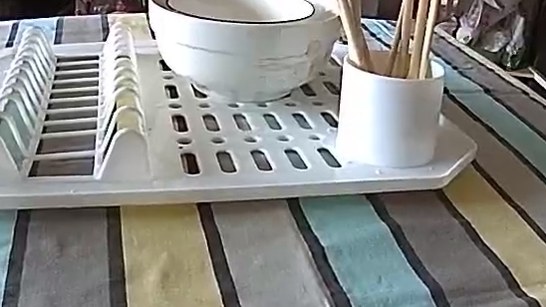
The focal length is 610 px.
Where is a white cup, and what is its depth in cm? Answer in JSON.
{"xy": [387, 116], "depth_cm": 36.4}
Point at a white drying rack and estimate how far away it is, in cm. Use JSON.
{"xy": [171, 152], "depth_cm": 39.3}
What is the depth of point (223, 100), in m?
0.479
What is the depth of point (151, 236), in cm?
32.4
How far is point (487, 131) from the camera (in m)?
0.474
